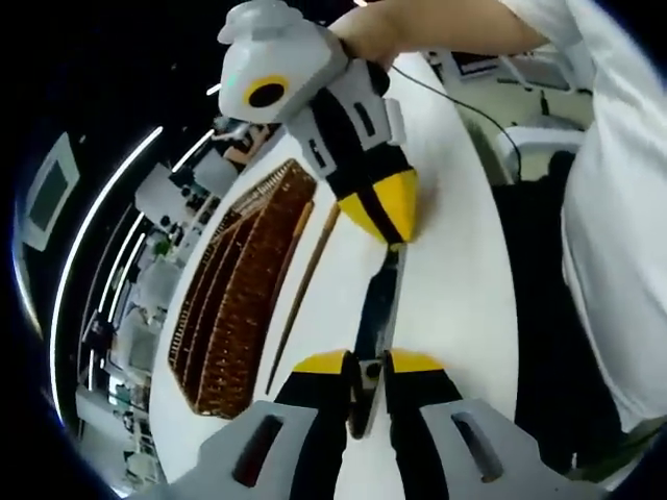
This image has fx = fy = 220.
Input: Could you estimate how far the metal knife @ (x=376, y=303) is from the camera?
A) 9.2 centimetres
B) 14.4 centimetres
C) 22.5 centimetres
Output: B)
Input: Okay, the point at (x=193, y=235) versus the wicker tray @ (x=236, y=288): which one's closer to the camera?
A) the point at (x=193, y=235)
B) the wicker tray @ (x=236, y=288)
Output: B)
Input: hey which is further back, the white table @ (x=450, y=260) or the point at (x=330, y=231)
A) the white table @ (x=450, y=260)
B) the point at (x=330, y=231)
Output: B)
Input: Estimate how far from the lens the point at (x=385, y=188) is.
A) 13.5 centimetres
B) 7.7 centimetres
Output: A)
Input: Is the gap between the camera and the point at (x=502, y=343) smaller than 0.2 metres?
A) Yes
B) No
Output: A)
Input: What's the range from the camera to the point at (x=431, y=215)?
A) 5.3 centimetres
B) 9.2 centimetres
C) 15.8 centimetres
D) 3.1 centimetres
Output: C)
